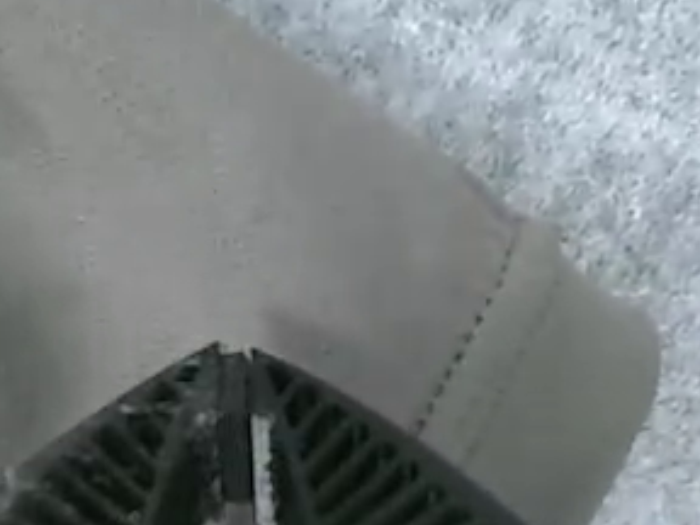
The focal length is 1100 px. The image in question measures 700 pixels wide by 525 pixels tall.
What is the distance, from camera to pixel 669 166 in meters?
0.164

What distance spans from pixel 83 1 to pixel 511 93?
0.202 ft

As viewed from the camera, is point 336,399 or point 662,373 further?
point 662,373

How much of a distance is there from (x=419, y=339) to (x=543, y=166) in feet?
0.113

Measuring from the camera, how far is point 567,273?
0.152 meters

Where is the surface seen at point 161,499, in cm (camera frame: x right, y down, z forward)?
(-1.8, 2.2, 10.3)

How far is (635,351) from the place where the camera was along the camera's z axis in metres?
0.155

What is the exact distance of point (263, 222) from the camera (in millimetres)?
146

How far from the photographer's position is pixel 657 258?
16.7 cm

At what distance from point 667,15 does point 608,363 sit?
51mm

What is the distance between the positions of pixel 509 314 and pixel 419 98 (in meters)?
0.034

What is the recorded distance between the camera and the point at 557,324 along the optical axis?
0.150m

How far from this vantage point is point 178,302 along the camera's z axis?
0.148 metres

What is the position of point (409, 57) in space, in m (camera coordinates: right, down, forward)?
(0.008, -0.029, 0.157)

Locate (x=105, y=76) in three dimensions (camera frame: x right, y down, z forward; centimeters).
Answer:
(-3.1, -2.4, 14.1)

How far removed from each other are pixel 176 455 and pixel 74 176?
0.161ft

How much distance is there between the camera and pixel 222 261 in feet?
0.482

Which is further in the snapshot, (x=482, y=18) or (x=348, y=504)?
(x=482, y=18)

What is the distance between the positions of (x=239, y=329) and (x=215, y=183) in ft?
0.066

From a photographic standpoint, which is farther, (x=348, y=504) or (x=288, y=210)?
(x=288, y=210)

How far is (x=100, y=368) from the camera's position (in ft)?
0.492
